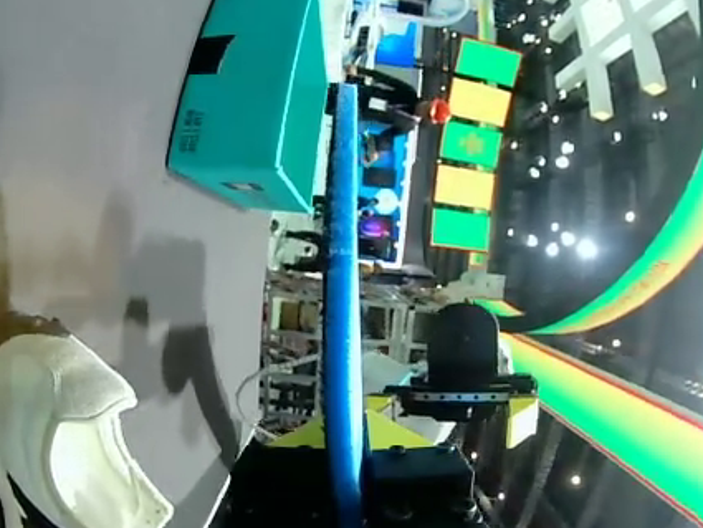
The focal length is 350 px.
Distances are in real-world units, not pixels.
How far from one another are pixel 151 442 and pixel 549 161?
690.6cm

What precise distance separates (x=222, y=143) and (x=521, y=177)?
7160mm

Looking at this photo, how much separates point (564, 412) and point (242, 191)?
5.689 m

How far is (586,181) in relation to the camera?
4.721 metres

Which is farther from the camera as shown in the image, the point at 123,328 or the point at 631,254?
the point at 631,254

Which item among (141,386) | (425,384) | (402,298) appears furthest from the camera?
(402,298)

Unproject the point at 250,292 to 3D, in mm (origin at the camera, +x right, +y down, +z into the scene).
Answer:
(-249, 67, 839)

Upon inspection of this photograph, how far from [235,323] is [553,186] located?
21.069 ft

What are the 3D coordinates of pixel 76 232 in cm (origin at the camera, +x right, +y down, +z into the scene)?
(-23.1, -3.0, 22.7)

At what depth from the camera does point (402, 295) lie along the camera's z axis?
2.592 metres

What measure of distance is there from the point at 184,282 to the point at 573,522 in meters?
6.268

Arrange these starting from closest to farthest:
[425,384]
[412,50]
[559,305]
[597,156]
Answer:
[425,384]
[597,156]
[559,305]
[412,50]

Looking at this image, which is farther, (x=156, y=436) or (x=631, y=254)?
(x=631, y=254)

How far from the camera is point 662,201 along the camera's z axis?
3153 millimetres

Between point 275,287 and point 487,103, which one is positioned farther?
point 487,103

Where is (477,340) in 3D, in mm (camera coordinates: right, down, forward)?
(112, 67, 294)

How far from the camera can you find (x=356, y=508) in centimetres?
6.7

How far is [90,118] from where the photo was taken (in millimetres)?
215

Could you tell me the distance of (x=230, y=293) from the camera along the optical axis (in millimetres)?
685

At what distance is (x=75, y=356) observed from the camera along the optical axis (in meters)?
0.132

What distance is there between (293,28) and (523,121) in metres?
7.327

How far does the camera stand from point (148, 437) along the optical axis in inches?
13.42

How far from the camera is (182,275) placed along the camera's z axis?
17.89 inches
